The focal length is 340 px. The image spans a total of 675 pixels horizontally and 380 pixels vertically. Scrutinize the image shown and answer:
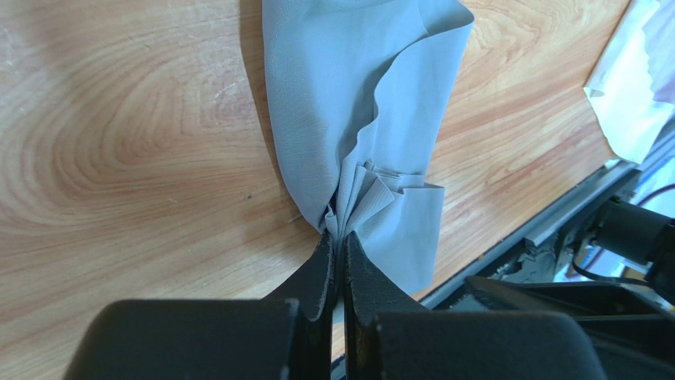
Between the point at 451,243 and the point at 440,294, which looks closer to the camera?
the point at 451,243

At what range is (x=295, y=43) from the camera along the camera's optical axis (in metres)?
0.117

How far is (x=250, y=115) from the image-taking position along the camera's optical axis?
12.2 cm

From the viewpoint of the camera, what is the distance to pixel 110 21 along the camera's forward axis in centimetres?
8.9

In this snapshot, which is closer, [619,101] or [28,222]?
[28,222]

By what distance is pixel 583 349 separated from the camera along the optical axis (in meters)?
0.031

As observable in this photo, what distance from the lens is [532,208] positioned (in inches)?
12.30

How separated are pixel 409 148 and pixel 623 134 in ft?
1.091

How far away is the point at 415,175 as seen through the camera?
6.76 inches

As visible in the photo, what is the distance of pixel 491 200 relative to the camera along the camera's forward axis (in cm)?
25.8

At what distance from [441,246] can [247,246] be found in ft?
0.483

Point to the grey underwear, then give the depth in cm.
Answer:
[356, 119], 14.6 cm

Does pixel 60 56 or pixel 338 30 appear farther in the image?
pixel 338 30

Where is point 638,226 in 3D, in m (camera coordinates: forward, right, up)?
(0.379, 0.332, -0.037)

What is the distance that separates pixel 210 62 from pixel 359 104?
6.2cm

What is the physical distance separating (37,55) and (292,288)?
8.5 cm

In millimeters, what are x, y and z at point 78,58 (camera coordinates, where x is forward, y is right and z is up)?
(88, -69, 35)

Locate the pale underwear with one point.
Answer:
[634,95]

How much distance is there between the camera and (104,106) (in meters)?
0.096
